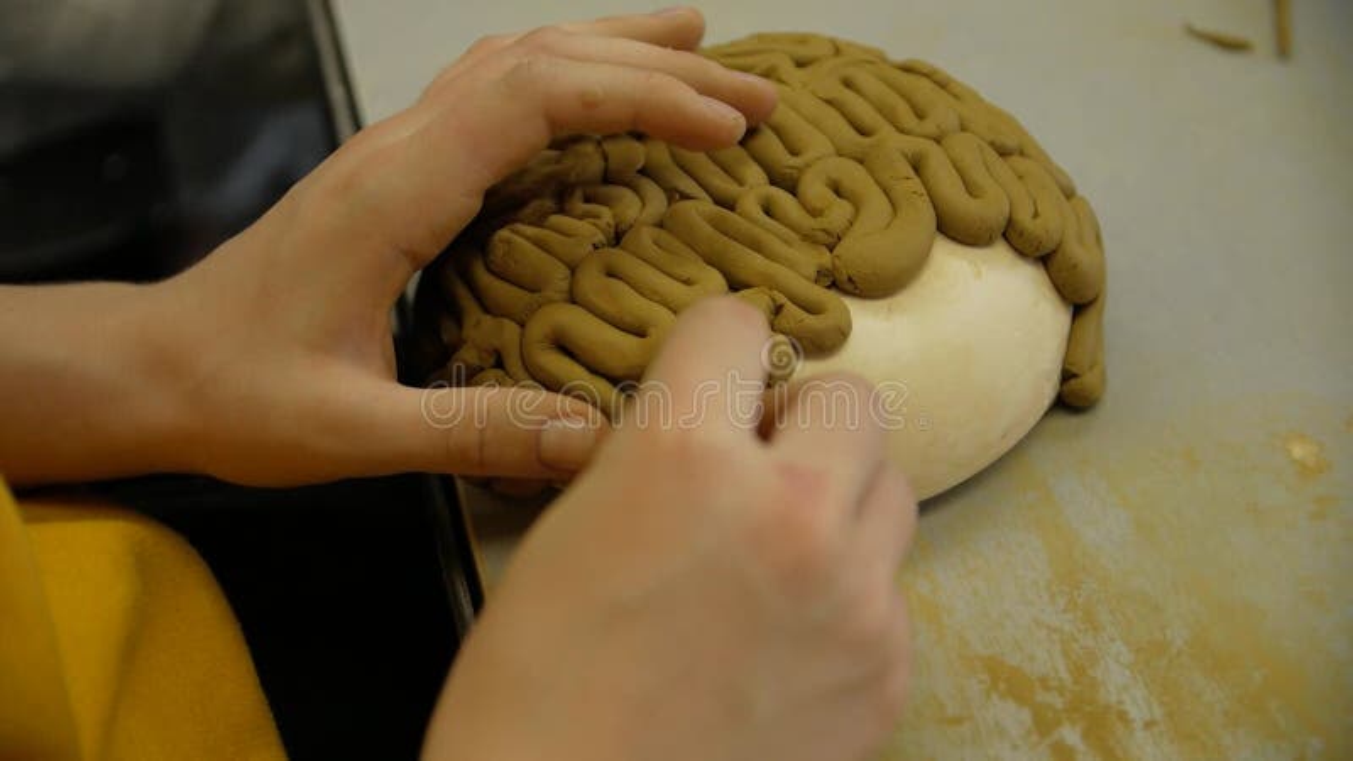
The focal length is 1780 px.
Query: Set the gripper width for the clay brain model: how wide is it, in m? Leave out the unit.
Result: 0.112
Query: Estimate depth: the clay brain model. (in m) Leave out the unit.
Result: 0.412
